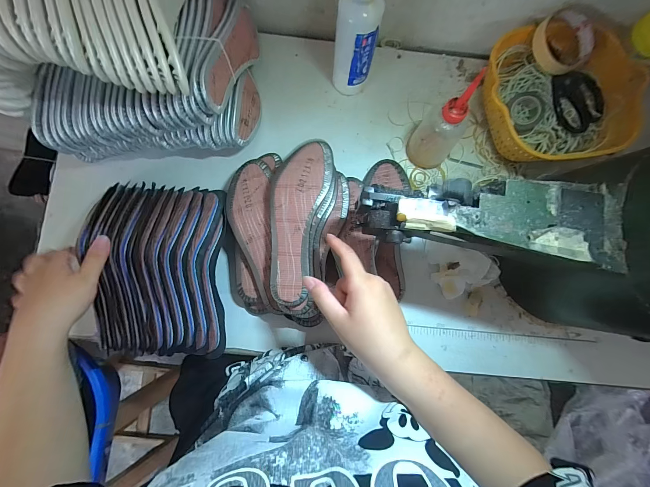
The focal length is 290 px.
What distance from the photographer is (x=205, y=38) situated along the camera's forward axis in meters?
0.342

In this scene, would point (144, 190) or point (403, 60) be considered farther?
point (403, 60)

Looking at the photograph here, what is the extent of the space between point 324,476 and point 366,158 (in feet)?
1.345

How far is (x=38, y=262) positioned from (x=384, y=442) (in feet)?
1.479

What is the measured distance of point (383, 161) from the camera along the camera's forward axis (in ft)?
1.517

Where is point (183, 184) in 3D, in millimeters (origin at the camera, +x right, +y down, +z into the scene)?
(-216, -90, 437)

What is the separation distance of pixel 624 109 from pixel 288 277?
544mm

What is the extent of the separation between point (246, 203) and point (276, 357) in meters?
0.211

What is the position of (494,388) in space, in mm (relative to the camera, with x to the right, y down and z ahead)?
(665, 572, 1128)

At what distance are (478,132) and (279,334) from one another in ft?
1.505

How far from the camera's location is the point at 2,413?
0.275 meters

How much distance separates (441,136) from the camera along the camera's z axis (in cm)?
39.7

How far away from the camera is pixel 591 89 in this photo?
43.5 centimetres

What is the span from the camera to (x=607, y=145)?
16.83 inches

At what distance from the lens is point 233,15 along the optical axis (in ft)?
1.191

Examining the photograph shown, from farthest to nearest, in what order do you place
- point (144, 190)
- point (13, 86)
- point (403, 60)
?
point (403, 60) > point (144, 190) > point (13, 86)

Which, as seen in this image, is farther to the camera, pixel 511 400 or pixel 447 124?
pixel 511 400

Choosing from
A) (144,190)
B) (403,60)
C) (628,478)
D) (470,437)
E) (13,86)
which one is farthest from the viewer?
(628,478)

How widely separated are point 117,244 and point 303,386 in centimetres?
29.8

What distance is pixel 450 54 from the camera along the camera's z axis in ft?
1.621

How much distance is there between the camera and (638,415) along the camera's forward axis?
1.058 meters

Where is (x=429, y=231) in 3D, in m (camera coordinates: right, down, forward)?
(0.104, -0.012, 0.286)
